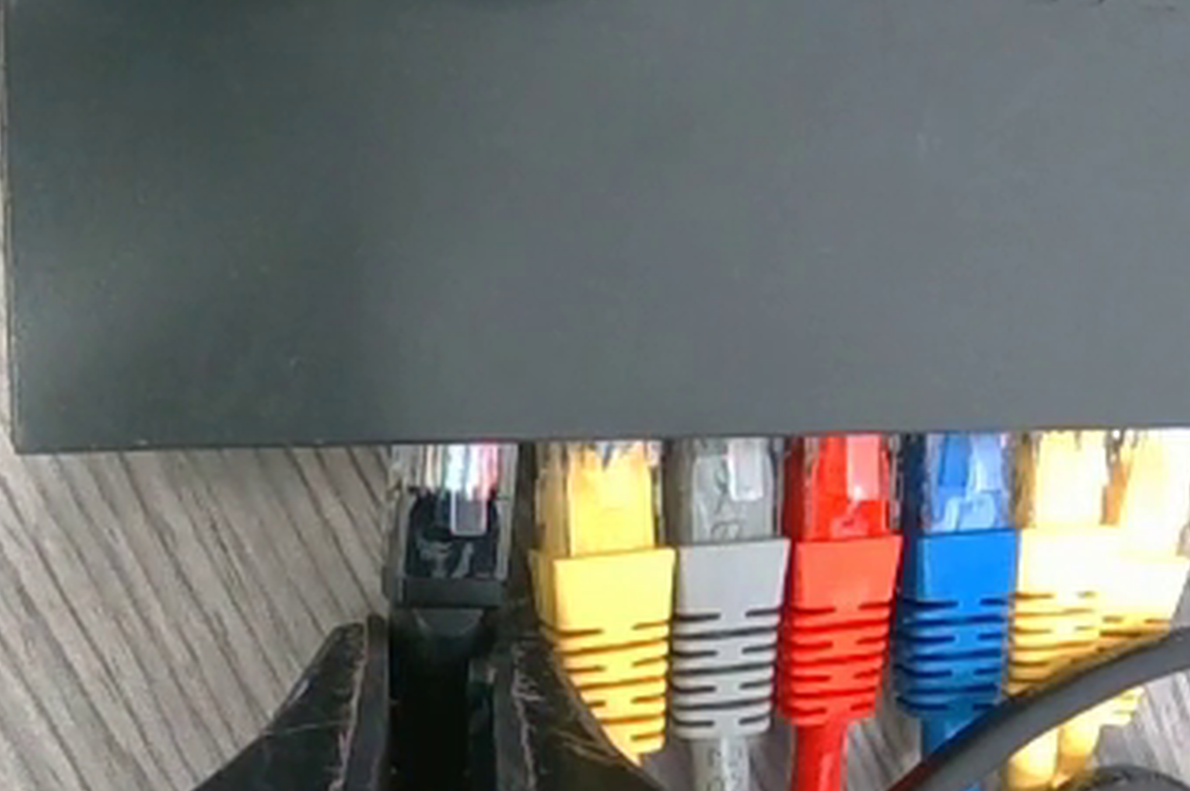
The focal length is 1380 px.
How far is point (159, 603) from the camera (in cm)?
14.6
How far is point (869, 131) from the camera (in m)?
0.134
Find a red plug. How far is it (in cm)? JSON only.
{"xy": [838, 502], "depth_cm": 14.7}
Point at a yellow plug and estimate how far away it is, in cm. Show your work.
Location: (596, 568)
Endpoints: (537, 598), (670, 598)
Apparent size = 670 - 537 = 133 px
Real size ~ 1.4 cm
Depth = focal length * real size / apparent size = 1380 * 1.4 / 133 = 14.5 cm
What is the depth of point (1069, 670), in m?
0.159
